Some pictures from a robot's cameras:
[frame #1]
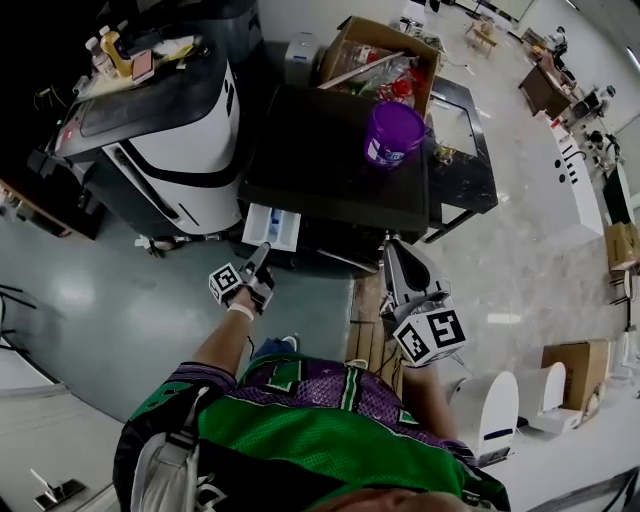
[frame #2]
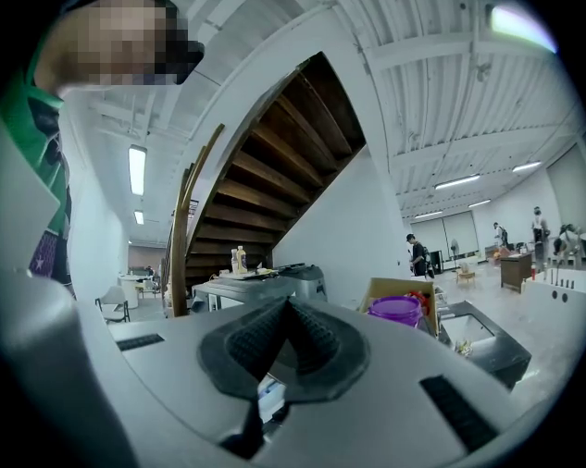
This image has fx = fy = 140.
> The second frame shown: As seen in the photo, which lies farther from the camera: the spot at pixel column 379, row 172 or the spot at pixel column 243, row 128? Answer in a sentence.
The spot at pixel column 379, row 172 lies farther out.
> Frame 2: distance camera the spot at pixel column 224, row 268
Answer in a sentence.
It's roughly 2.00 m from the lens.
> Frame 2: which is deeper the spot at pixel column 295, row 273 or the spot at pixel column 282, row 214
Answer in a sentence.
My answer is the spot at pixel column 282, row 214.
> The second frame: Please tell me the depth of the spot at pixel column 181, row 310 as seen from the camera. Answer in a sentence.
That's 1.23 m.
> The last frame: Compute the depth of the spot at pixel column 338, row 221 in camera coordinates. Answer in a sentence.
That's 1.75 m.
